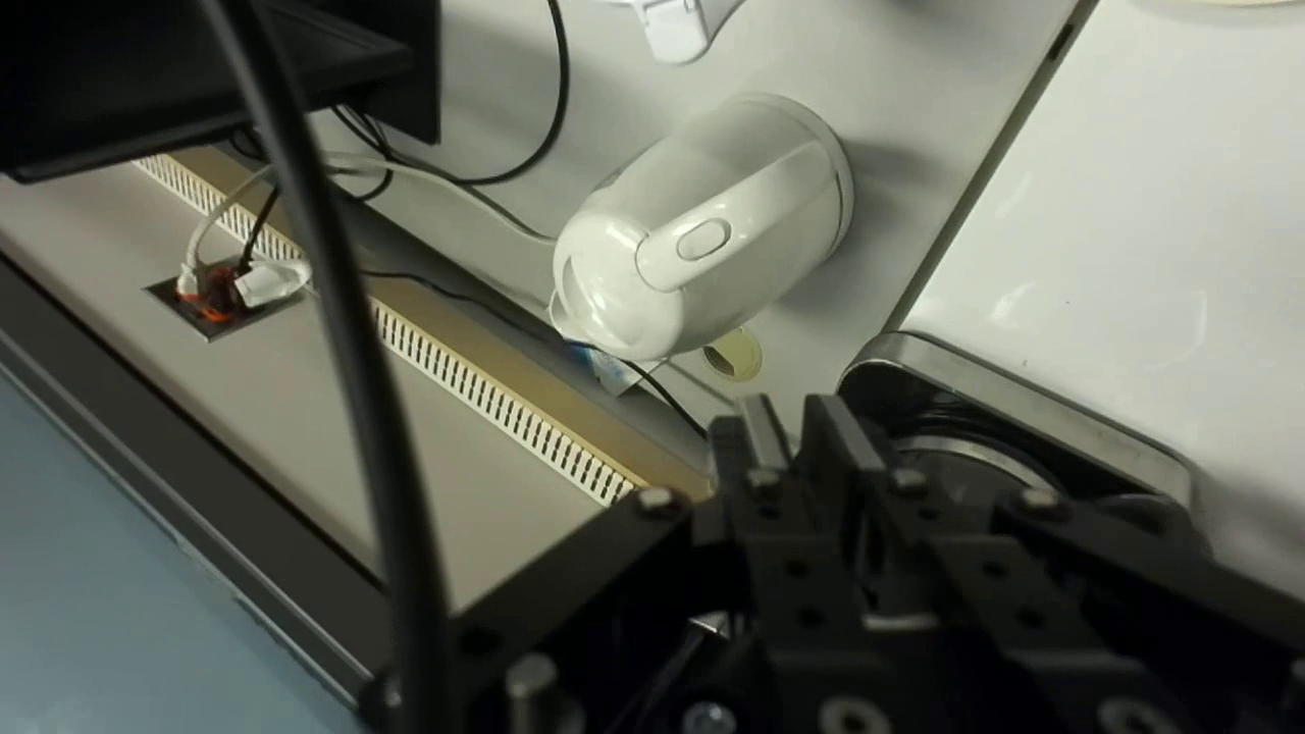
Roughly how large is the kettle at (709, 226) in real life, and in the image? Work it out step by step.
Actual span ≈ 25.9 cm
Edges: (564, 335), (833, 133)
Span in pixels = √((833 − 564)² + (335 − 133)²) = 336 px
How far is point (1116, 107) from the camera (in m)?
0.378
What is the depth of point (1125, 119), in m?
0.378
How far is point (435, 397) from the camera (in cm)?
81.9
